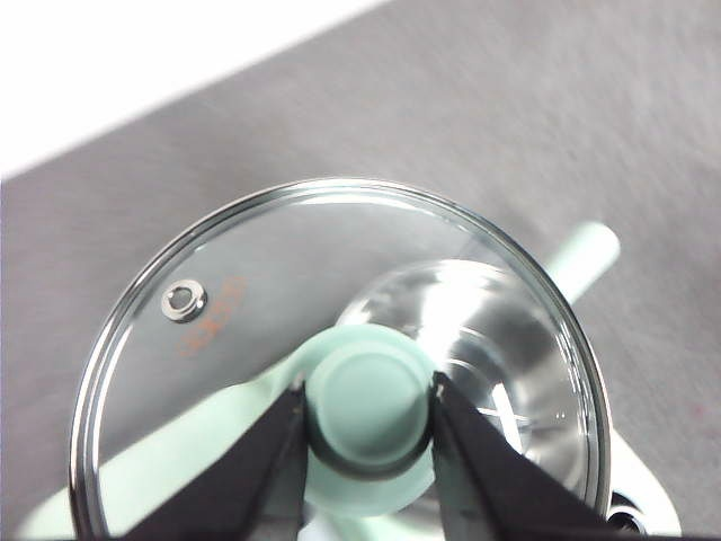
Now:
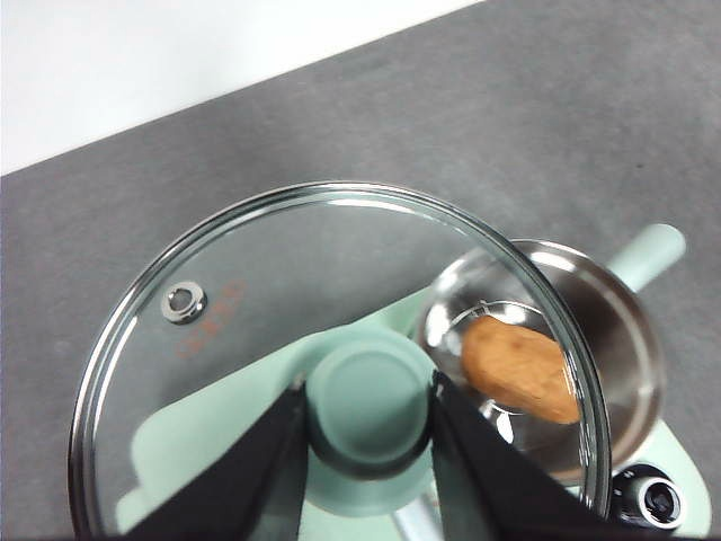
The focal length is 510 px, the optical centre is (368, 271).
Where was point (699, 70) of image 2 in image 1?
[625, 48]
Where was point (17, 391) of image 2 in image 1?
out of view
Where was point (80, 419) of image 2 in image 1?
moved
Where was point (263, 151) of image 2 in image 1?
[161, 181]
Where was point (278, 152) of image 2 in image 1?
[179, 180]
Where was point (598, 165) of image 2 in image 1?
[530, 159]
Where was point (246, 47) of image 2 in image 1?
[129, 67]
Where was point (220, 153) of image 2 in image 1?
[112, 188]
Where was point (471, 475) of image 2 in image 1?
on the gripper
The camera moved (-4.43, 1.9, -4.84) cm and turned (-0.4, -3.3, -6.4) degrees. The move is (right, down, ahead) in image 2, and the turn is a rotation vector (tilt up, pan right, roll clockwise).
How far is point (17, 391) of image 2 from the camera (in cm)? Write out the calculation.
In image 1: out of view, so can't triangulate
Depth by eye ≈ 43.1 cm
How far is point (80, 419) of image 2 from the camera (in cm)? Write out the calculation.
In image 1: it moved, so can't triangulate
Depth by eye ≈ 14.4 cm
